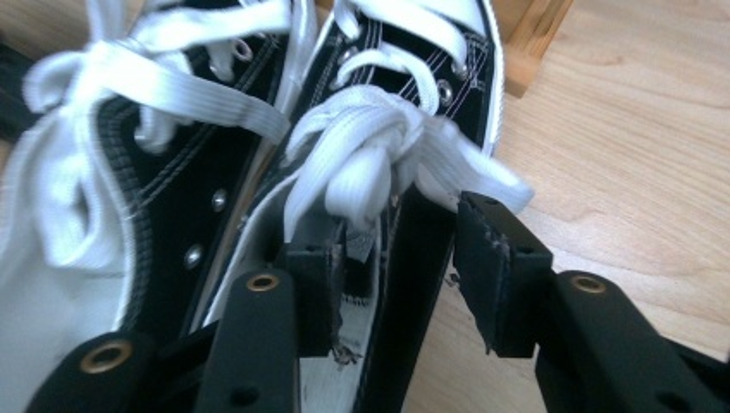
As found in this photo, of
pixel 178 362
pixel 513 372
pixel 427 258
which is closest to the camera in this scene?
pixel 178 362

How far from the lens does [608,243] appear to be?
0.557ft

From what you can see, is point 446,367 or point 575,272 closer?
point 575,272

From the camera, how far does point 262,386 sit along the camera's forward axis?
0.163 feet

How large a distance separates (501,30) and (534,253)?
17.8 centimetres

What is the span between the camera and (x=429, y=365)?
0.497ft

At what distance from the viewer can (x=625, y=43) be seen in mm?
212

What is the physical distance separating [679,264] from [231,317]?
194 millimetres

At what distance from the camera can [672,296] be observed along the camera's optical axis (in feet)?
0.529

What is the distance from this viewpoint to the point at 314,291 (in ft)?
0.249

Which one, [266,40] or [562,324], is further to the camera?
[266,40]

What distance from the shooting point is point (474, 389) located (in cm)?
14.8

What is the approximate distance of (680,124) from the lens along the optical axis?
0.632ft

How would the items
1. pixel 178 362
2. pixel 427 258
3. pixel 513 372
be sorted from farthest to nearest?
pixel 513 372 → pixel 427 258 → pixel 178 362

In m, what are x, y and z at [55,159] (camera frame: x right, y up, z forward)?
(-0.093, 0.015, 0.112)

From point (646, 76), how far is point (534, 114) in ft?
0.232

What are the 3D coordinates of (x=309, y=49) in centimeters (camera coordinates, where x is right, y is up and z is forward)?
(-2.6, 7.5, 17.7)

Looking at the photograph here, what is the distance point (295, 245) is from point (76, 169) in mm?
84

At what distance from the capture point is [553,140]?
18.9 centimetres

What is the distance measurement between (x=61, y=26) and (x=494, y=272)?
27.6 cm

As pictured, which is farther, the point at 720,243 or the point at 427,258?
the point at 720,243

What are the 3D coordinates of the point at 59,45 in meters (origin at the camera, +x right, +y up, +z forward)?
(-0.175, 0.093, 0.213)

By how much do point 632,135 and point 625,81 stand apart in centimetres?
3.4
